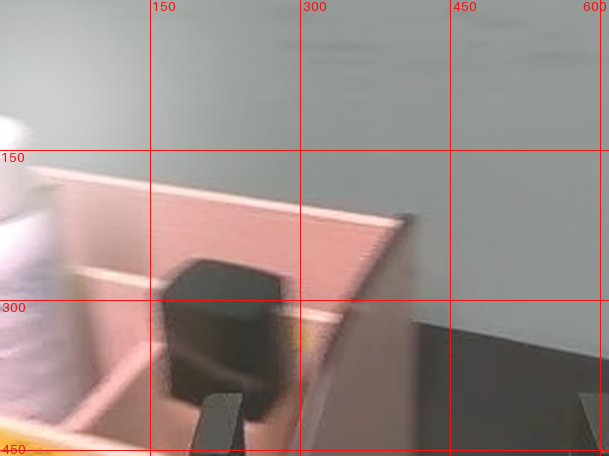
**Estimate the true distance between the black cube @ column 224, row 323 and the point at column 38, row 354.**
About 7.6 centimeters.

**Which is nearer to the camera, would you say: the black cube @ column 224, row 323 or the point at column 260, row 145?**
The black cube @ column 224, row 323, by the look of it.

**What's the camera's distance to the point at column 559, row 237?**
Roughly 44.3 centimeters from the viewpoint.

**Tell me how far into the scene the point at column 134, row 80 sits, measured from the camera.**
The point at column 134, row 80 sits about 51.1 centimeters away.

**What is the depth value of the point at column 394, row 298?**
Somewhere near 30.3 centimeters.

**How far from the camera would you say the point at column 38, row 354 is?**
Maybe 28.7 centimeters.

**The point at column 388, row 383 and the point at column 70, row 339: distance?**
Looks like 11.5 centimeters.

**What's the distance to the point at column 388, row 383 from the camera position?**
31.1 centimeters.

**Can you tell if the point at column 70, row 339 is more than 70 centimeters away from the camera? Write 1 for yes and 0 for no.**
0

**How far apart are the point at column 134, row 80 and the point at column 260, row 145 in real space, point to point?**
That's roughly 9.0 centimeters.

